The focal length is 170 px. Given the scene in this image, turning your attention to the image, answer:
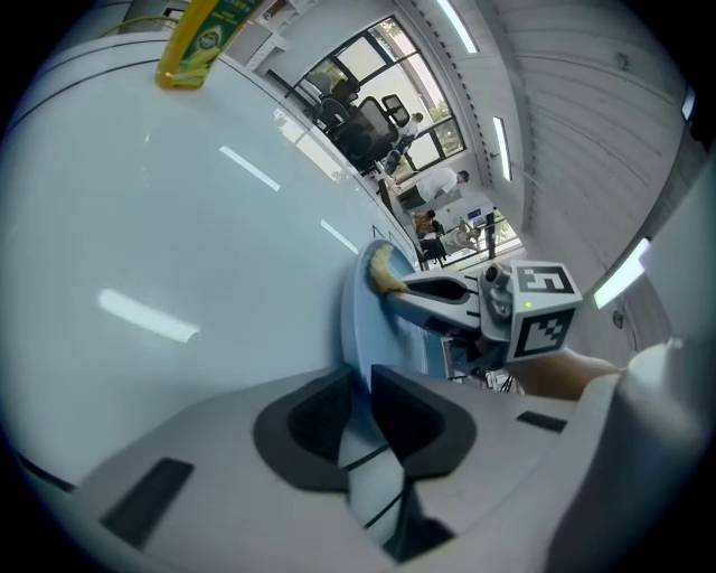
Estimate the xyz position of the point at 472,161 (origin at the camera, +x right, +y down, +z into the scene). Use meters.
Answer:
(2.994, -3.262, 3.346)

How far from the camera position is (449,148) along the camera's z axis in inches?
131.23

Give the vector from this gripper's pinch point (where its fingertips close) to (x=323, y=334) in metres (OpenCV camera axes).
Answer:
(-0.036, -0.014, 0.020)

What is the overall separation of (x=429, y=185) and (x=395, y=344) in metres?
3.183

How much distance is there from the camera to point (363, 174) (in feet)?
5.008

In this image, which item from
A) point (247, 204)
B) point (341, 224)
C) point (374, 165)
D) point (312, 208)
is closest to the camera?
point (247, 204)

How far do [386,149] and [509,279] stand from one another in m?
1.984

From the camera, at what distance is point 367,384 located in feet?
0.340

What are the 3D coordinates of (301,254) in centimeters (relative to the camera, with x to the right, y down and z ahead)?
(-4.9, -2.6, 13.9)

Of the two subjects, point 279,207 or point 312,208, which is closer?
point 279,207

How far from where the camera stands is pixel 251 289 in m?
0.094

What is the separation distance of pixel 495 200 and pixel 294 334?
5754mm

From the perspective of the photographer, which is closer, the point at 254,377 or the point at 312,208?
the point at 254,377

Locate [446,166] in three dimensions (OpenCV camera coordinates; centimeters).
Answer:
(229.1, -311.0, 356.5)

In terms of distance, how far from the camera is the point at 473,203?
4290 mm

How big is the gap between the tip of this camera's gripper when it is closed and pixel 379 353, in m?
0.043

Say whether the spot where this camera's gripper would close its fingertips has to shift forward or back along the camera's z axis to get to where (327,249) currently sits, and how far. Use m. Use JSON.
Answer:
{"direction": "forward", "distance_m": 0.060}

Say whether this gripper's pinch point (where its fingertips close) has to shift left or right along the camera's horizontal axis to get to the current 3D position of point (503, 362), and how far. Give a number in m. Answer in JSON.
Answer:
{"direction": "right", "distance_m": 0.133}

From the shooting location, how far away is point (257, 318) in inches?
3.61

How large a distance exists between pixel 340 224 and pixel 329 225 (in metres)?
0.026

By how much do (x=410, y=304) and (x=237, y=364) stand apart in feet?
0.511

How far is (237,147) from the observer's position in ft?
0.350

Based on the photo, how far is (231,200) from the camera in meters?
0.095

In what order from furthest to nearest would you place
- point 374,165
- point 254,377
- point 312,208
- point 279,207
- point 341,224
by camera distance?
point 374,165, point 341,224, point 312,208, point 279,207, point 254,377

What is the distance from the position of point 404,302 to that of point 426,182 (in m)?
3.175

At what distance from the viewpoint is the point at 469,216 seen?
470.8 centimetres

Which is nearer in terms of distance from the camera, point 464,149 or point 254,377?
point 254,377
